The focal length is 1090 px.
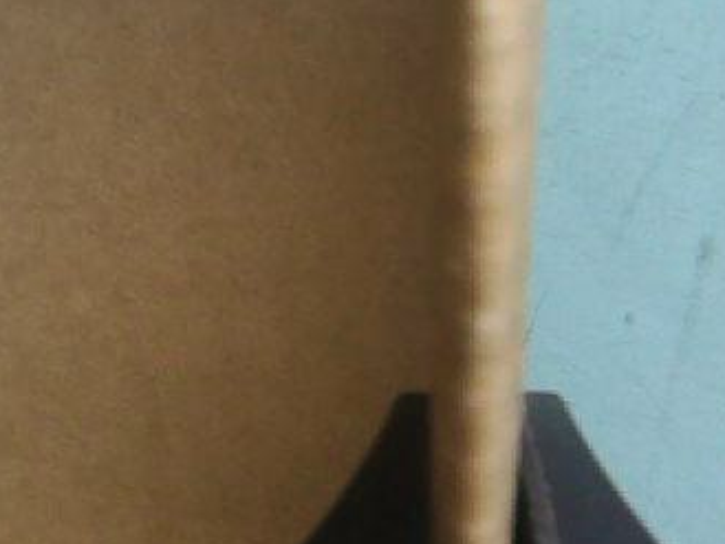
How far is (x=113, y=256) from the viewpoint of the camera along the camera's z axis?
0.187 meters

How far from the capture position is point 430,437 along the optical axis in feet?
0.351

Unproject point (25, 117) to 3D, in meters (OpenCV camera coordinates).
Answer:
(-0.055, -0.025, 0.183)

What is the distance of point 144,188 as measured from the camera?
0.181m

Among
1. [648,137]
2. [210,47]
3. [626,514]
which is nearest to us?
[626,514]

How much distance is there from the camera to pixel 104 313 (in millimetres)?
191

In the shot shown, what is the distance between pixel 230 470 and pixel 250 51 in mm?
73

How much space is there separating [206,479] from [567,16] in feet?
0.878

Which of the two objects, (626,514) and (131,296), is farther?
(131,296)

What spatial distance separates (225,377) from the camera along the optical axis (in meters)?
0.189

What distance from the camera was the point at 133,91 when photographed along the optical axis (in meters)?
0.176

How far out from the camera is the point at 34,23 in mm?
177

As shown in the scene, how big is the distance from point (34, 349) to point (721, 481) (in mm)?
258

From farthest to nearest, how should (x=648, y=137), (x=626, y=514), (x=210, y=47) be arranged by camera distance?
(x=648, y=137)
(x=210, y=47)
(x=626, y=514)

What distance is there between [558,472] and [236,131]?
93 mm

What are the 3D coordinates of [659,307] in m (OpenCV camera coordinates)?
(0.106, 0.013, 0.384)

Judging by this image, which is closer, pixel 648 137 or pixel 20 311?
pixel 20 311

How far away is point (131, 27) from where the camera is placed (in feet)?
0.566

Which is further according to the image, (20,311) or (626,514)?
(20,311)

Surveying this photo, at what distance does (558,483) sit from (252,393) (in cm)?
9.8

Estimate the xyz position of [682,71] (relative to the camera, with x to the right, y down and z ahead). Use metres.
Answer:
(0.120, -0.076, 0.398)

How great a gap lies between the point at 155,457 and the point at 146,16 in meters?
0.077

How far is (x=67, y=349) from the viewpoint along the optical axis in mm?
195
